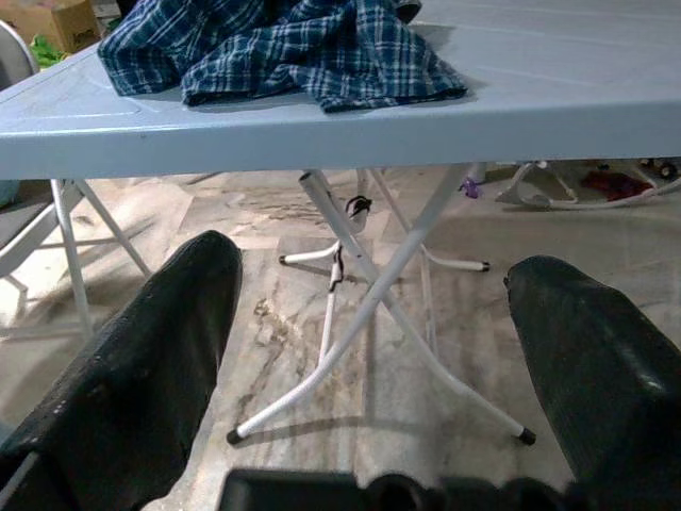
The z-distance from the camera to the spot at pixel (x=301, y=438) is 35.3 in.
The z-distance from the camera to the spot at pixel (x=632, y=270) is 45.7 in.
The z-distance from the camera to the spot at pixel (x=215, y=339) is 3.4 in.
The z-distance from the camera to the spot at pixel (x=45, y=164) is 14.8 in.
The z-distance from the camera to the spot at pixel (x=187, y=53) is 14.4 in.
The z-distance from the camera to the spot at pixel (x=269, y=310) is 46.1 in.
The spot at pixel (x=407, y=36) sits 12.1 in from the camera.
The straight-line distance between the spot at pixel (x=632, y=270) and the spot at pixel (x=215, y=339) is 52.9 in.
